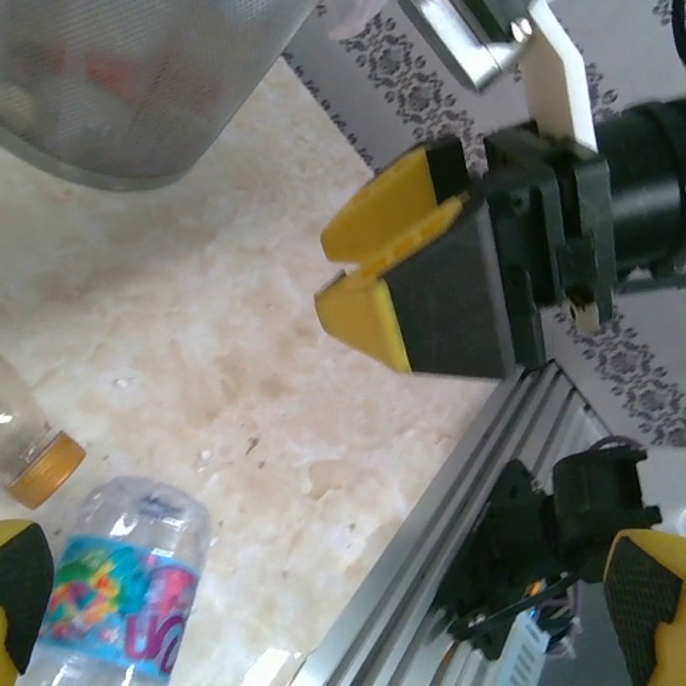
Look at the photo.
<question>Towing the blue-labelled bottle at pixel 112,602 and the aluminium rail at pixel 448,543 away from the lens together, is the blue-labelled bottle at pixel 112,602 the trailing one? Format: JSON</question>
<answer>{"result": "yes"}</answer>
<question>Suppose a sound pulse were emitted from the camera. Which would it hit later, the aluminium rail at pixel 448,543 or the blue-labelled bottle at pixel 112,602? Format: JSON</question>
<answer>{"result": "the aluminium rail"}</answer>
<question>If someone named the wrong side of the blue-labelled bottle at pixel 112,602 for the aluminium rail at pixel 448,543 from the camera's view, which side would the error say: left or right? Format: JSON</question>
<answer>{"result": "left"}</answer>
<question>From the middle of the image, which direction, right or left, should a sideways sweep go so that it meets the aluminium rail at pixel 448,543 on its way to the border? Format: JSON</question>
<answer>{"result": "right"}</answer>
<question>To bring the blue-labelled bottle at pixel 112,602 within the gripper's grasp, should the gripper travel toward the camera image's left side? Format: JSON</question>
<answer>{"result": "yes"}</answer>
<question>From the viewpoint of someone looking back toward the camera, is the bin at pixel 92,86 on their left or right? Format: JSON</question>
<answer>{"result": "right"}</answer>
